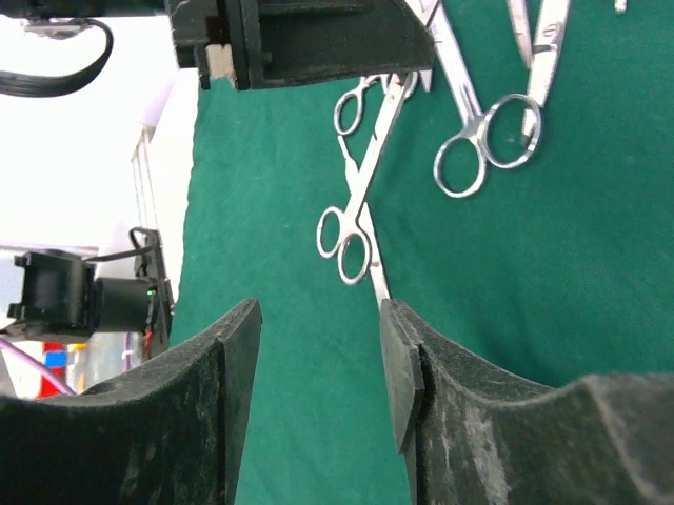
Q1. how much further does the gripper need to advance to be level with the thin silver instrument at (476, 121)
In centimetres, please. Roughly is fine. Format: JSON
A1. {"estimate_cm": 8}

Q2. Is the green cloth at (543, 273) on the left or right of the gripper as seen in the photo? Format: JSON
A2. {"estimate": "right"}

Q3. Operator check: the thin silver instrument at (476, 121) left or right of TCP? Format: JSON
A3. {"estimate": "right"}

